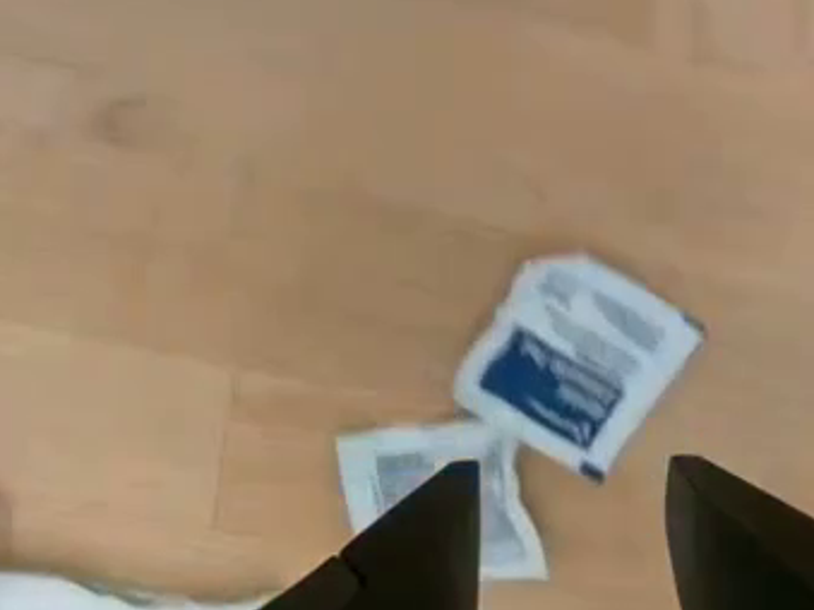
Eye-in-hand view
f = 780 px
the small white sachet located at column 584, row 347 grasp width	46 mm
